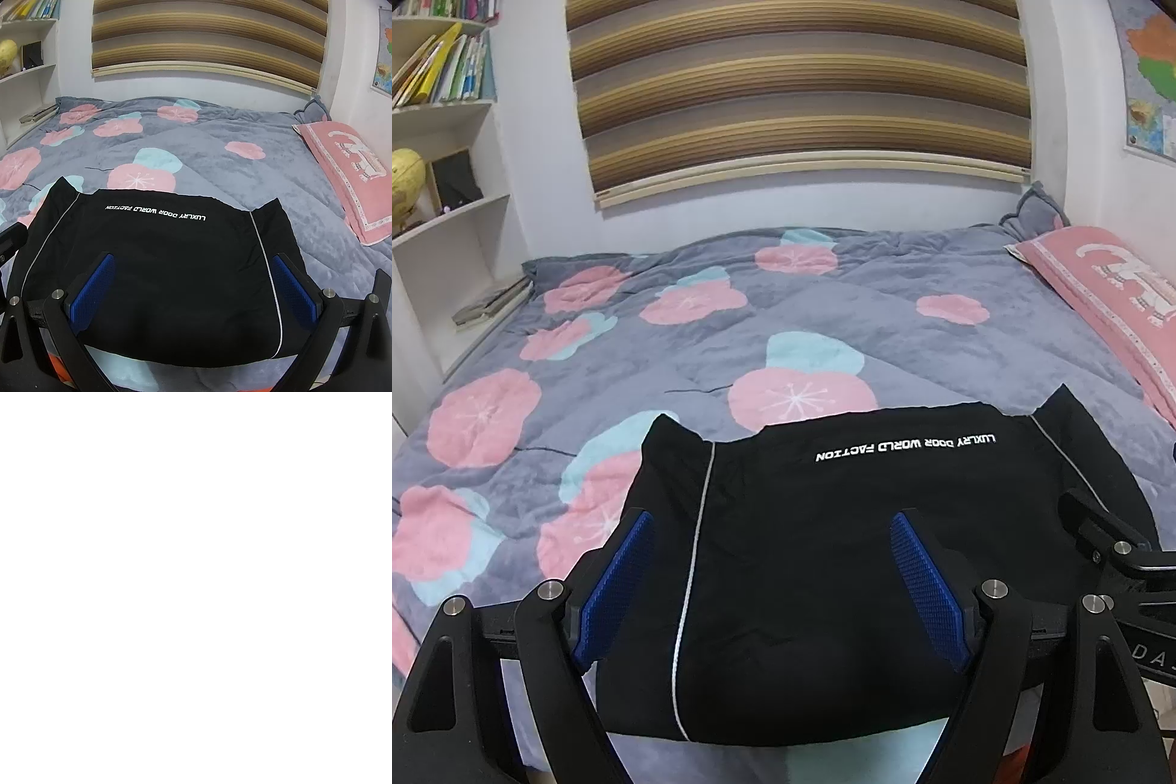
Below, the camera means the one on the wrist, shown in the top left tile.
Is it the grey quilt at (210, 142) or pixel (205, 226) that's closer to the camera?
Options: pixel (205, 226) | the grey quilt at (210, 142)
pixel (205, 226)
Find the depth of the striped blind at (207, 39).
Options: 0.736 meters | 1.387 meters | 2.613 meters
0.736 meters
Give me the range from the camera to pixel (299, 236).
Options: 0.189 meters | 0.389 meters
0.389 meters
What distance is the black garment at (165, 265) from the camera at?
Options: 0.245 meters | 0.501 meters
0.245 meters
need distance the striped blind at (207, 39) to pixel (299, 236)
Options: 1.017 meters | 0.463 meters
1.017 meters
